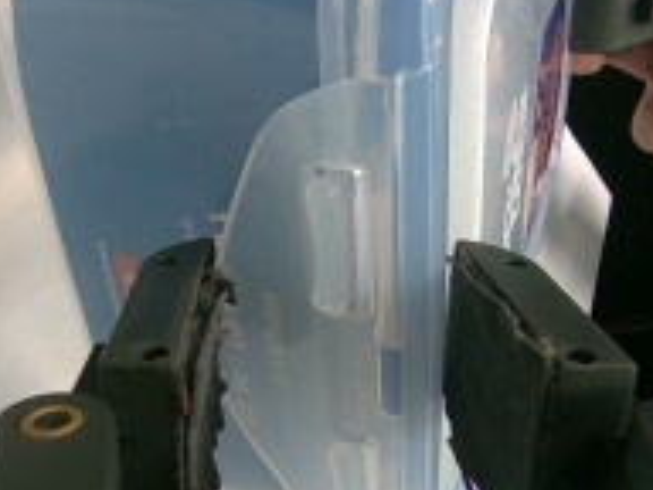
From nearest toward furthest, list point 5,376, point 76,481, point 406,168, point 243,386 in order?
point 76,481 → point 406,168 → point 243,386 → point 5,376

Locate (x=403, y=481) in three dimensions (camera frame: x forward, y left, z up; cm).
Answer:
(11.0, -1.1, -3.5)

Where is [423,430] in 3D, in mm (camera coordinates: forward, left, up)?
(108, -14, -27)

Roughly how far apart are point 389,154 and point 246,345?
0.04 meters

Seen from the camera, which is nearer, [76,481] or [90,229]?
[76,481]

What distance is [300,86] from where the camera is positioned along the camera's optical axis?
0.309 ft

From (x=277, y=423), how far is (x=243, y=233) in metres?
0.04

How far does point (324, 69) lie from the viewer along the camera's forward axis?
9.1 centimetres

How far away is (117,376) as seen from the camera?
0.239 ft

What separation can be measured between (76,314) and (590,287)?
292mm

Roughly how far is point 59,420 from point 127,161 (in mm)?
53

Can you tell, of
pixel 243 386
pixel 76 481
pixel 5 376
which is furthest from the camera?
pixel 5 376

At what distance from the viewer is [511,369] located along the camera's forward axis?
0.08m

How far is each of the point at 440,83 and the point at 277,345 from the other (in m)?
0.04

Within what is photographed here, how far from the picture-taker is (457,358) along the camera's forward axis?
10.0 cm

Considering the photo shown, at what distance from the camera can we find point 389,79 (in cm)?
8.7

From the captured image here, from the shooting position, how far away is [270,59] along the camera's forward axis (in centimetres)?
9.5

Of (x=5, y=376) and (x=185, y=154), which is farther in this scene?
(x=5, y=376)

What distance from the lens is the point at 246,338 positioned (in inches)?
4.47

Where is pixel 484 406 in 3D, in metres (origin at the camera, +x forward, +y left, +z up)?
(0.090, -0.019, -0.020)

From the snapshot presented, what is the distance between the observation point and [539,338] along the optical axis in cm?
8.0

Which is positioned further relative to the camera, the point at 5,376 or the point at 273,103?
the point at 5,376
